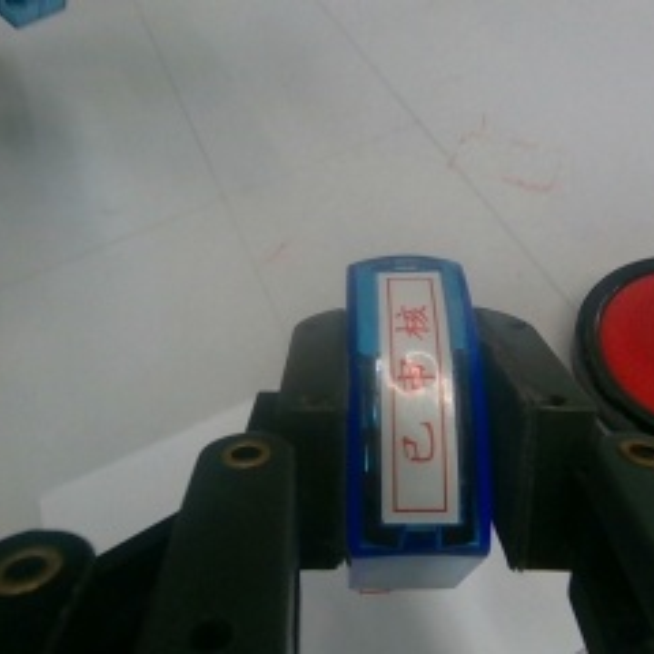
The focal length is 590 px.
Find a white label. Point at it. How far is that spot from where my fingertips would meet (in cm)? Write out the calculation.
Where the fingertips would meet: at (402, 360), depth ≈ 11.2 cm
White label: at (418, 399), depth ≈ 8.6 cm
Ahead = object depth − fingertip depth = 8.6 − 11.2 = -2.6 cm
Right of the fingertips ≈ 0.0 cm
Down from the fingertips ≈ 0.4 cm
Distance = √(ahead² + right² + down²) = √((-2.6)² + 0.0² + 0.4²) = 2.6 cm
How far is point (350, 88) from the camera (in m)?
0.283
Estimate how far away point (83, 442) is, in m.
0.196
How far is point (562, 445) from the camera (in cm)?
7.4
